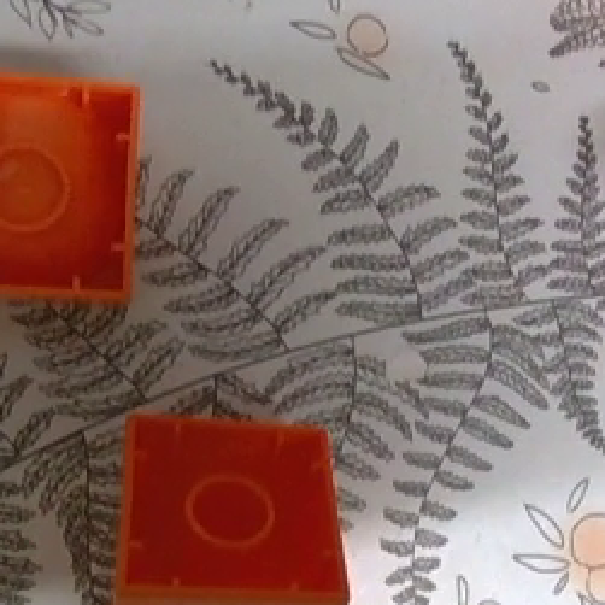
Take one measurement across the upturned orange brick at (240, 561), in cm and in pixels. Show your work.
Actual size ≈ 3.1 cm
Endpoints: (117, 552), (345, 570)
Apparent size = √((345 − 117)² + (570 − 552)²) = 229 px
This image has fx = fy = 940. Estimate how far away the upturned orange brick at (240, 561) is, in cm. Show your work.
Depth = focal length × actual size ÷ apparent size = 940 × 3.1 ÷ 229 = 12.7 cm
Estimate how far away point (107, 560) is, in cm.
15.2
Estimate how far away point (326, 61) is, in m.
0.163
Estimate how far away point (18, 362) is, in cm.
14.9
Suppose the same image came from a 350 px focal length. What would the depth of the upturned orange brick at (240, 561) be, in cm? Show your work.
Depth = focal length × actual size ÷ apparent size = 350 × 3.1 ÷ 229 = 4.7 cm
